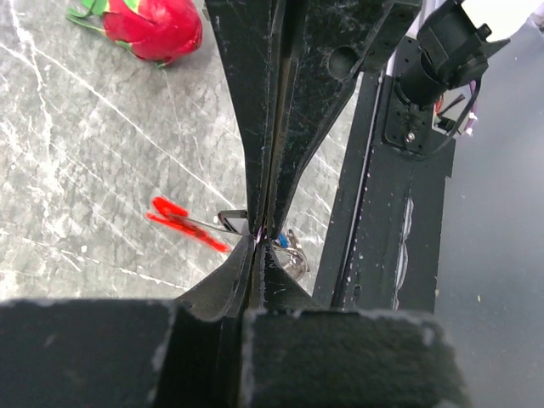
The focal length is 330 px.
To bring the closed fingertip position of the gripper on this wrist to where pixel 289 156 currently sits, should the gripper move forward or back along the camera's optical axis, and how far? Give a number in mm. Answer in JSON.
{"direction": "back", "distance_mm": 38}

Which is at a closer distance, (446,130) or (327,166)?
(327,166)

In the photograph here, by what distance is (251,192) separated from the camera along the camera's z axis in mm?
124

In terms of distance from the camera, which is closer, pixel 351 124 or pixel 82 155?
pixel 82 155

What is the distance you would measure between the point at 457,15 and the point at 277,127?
1.213 ft

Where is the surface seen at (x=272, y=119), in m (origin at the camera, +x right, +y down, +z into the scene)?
(0.000, -0.027, 0.103)

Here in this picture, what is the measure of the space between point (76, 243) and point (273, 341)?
382mm

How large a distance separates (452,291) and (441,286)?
0.016 metres

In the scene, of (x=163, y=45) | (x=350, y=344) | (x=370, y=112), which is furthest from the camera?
(x=370, y=112)

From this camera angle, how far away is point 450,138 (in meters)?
0.477

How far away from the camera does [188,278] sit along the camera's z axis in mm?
364

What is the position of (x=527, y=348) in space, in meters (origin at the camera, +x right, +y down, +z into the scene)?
(0.326, 0.181, 0.419)

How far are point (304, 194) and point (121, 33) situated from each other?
283mm

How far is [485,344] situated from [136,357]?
1.626 ft

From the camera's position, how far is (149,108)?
0.411 metres

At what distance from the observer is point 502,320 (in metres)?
0.423

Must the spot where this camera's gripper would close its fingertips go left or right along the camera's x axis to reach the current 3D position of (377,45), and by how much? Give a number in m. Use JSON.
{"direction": "right", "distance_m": 0.046}

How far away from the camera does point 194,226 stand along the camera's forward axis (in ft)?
1.247

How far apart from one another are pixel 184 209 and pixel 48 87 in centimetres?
22.1

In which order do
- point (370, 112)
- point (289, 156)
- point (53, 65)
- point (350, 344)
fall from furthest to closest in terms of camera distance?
point (370, 112), point (53, 65), point (289, 156), point (350, 344)

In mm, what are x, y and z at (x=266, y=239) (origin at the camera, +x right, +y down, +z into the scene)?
(-2, 14, 139)

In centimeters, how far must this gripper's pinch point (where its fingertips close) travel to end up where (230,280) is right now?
5.5

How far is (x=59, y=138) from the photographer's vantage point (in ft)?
1.242

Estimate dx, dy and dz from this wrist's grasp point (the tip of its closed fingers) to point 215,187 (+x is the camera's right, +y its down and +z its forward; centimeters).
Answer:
(-6.1, -4.0, 25.0)

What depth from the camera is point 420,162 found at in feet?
1.529

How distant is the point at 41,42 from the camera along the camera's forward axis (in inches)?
16.04
